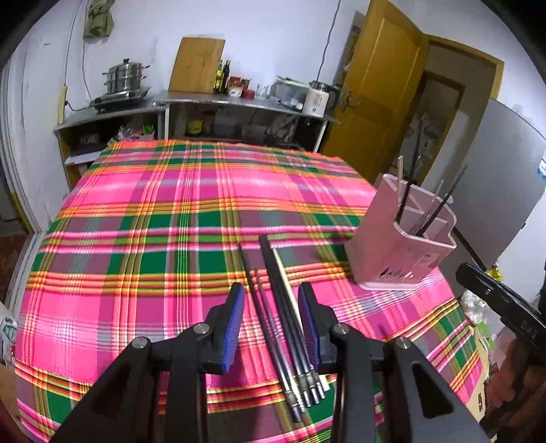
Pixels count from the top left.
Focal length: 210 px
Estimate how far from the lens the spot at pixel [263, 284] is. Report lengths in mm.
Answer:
252 millimetres
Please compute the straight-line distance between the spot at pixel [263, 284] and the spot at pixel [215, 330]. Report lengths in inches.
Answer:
7.0 inches
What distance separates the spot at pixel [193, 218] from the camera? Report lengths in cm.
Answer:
30.1 centimetres
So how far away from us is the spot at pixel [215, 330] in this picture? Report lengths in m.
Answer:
0.078 metres
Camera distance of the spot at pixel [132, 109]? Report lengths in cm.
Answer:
77.4 centimetres
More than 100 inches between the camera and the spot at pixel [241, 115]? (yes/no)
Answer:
no
